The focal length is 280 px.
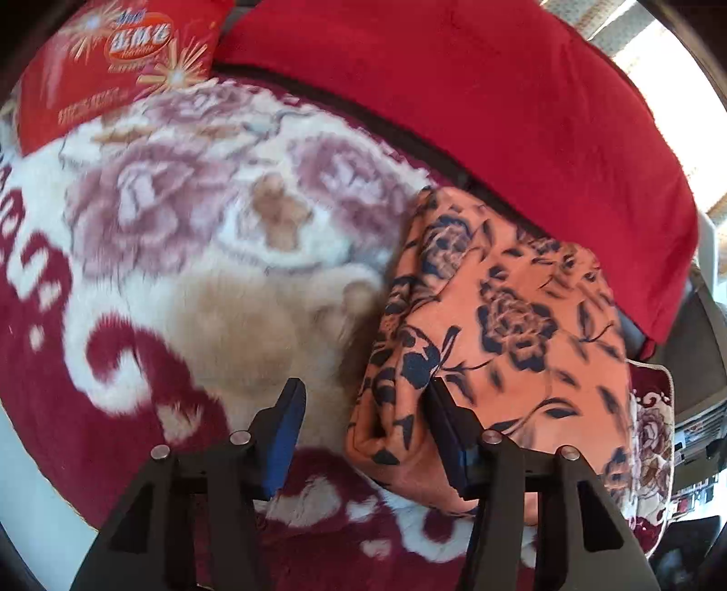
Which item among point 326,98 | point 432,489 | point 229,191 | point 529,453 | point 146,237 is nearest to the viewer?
point 529,453

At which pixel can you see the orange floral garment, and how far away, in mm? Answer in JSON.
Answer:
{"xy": [500, 318], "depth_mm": 159}

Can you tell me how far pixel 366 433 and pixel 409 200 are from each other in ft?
0.754

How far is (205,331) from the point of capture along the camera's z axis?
0.116 m

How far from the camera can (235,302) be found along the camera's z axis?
130 mm

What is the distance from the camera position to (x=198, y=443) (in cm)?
9.6

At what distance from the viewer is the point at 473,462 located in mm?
64

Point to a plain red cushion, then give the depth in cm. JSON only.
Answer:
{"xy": [477, 100], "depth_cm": 31.1}

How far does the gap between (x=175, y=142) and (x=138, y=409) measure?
0.201 metres

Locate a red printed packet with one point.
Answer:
[113,59]

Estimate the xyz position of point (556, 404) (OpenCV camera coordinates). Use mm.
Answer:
(108, 52, 121)

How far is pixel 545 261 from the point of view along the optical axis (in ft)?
0.666

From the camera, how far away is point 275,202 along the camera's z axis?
0.167 metres

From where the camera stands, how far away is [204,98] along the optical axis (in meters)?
0.213

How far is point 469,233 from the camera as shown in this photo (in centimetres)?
18.4

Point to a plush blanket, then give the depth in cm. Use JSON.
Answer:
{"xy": [181, 254], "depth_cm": 12.2}

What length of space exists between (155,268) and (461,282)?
17.2cm

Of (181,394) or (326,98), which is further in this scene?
(326,98)

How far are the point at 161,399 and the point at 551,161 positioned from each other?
549 millimetres

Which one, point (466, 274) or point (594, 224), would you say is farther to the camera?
point (594, 224)

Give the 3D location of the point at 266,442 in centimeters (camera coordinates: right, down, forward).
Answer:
(-2.9, 3.9, 7.3)
